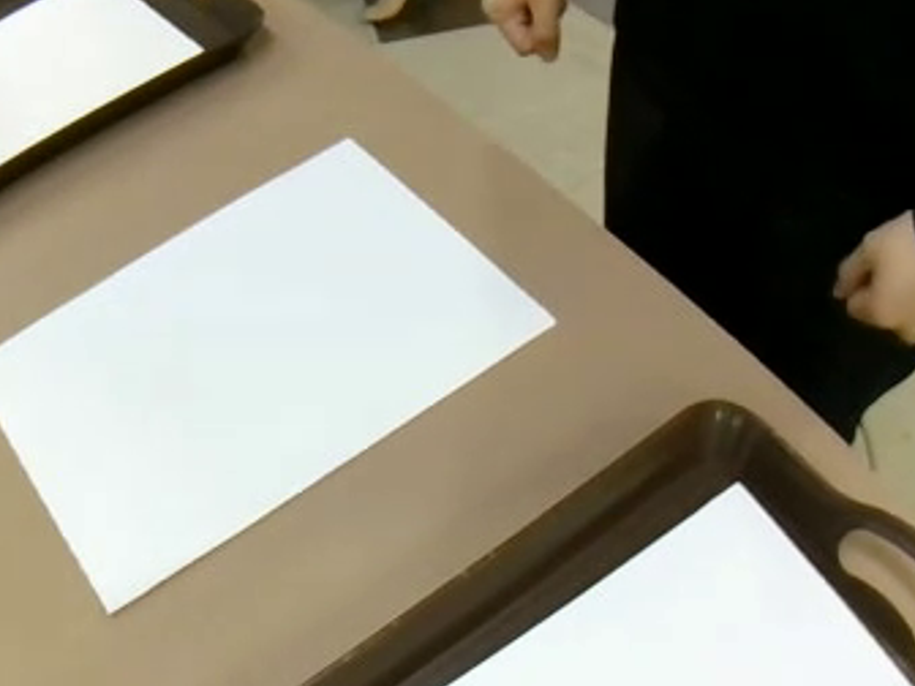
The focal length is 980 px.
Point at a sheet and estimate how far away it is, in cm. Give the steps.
Pixel: (243, 360)
Endpoints: (40, 489), (451, 227)
Size in the image = √((451 − 40)² + (489 − 227)²) = 487 px
Physical size ≈ 29.3 cm
Depth = focal length × physical size / size in the image = 980 × 29.3 / 487 = 59.0 cm
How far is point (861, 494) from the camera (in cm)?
44.7
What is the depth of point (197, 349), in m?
0.573
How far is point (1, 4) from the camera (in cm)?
80.2
